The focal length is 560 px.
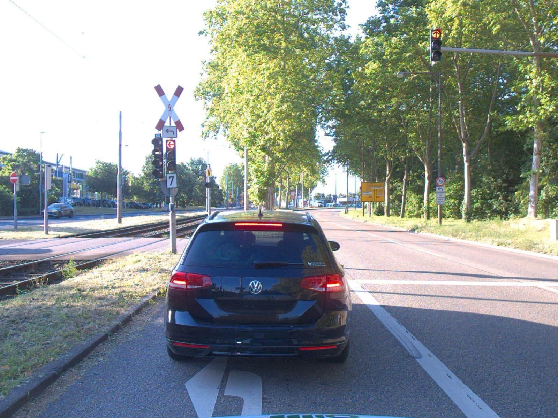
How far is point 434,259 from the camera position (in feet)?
55.2

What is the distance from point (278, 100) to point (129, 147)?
46.4 ft

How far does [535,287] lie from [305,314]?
8.02 metres

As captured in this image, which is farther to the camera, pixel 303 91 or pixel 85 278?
pixel 303 91

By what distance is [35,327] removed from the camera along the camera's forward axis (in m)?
6.39

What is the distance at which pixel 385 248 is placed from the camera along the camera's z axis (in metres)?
21.3

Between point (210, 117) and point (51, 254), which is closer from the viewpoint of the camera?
point (51, 254)

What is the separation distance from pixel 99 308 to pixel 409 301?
16.0 feet

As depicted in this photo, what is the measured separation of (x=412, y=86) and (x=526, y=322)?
44234 mm

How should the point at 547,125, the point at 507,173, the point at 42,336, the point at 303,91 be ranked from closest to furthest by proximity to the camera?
the point at 42,336 → the point at 547,125 → the point at 303,91 → the point at 507,173

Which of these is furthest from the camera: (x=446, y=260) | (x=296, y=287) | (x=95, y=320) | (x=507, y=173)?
(x=507, y=173)

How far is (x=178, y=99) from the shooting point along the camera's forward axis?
15.5 metres

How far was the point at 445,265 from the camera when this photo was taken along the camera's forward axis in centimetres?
1517

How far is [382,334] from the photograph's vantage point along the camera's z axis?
683cm

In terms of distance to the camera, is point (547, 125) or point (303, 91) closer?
point (547, 125)

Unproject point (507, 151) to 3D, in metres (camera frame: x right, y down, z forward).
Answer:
(21.23, -5.09, 52.14)

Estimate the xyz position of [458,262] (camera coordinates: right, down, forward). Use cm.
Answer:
(520, 147, 1623)

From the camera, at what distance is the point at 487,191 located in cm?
5163

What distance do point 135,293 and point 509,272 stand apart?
9141 mm

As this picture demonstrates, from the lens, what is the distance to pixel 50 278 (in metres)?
12.0

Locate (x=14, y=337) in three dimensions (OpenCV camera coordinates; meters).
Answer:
(-2.83, 1.31, 6.05)

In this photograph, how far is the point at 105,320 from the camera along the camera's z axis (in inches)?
274

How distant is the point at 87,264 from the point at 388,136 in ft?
199
